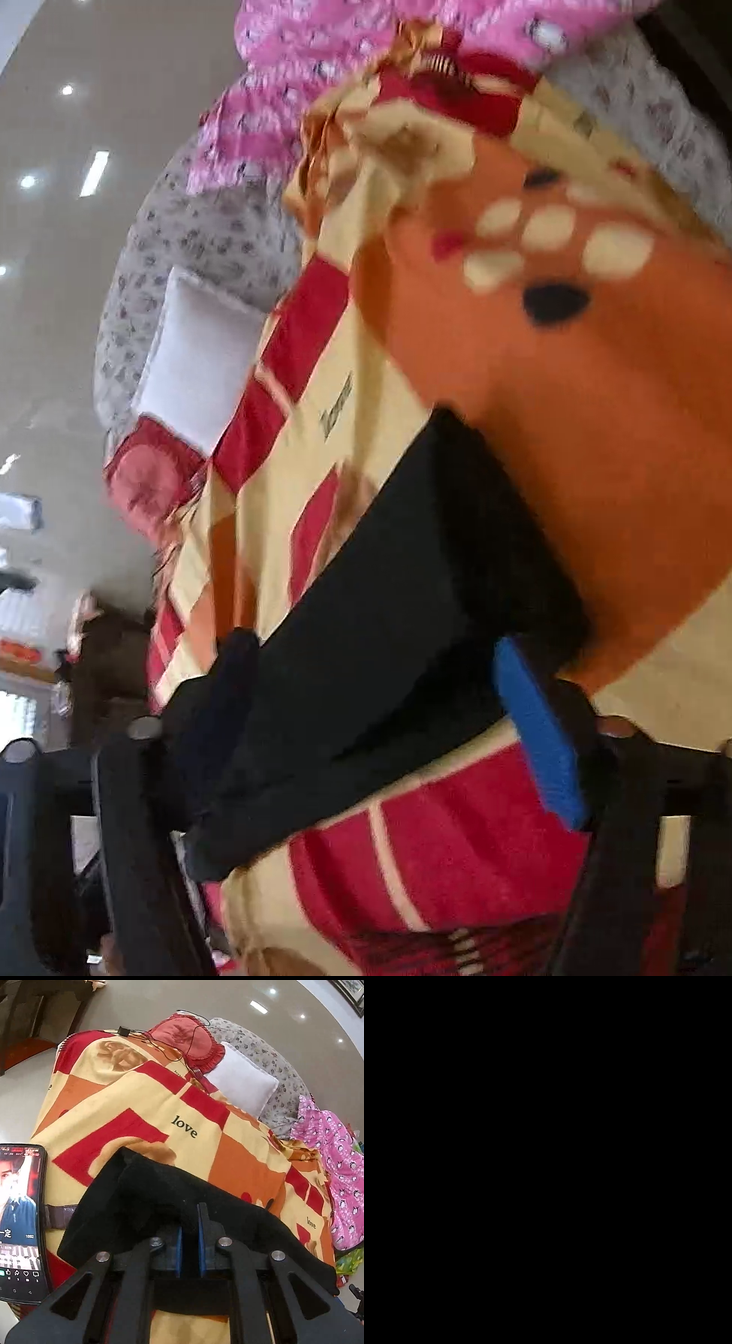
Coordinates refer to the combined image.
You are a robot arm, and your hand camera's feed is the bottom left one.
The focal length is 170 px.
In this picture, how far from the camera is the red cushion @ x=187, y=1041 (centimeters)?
About 73.3 cm
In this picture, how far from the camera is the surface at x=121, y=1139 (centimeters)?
About 23.3 cm
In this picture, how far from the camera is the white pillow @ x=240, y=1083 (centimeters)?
About 78.1 cm
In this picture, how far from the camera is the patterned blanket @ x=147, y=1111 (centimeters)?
About 29.6 cm
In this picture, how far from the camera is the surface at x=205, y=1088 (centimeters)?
About 74.4 cm
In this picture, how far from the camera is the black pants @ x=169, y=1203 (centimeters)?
About 12.3 cm
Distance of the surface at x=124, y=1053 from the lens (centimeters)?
About 44.2 cm
